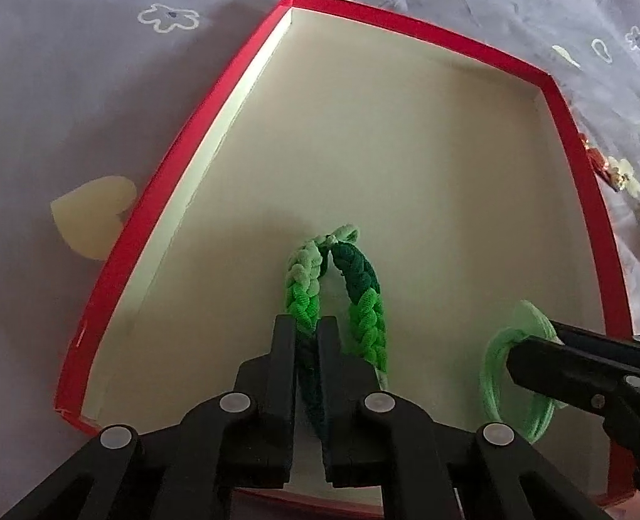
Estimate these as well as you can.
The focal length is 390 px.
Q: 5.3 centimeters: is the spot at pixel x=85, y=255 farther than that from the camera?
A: yes
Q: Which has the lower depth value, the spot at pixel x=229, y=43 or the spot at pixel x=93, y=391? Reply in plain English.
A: The closer one is the spot at pixel x=93, y=391.
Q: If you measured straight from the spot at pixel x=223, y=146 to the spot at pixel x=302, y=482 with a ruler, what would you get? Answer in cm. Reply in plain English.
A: Around 14.7 centimeters.
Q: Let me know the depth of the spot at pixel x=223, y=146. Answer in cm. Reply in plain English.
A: The camera is 17.5 centimeters from the spot at pixel x=223, y=146.
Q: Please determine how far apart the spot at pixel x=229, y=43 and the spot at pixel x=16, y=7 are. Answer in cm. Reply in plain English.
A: Best guess: 18.4 centimeters.
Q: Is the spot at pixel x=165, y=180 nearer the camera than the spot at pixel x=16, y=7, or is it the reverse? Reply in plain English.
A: Looks like the spot at pixel x=165, y=180.
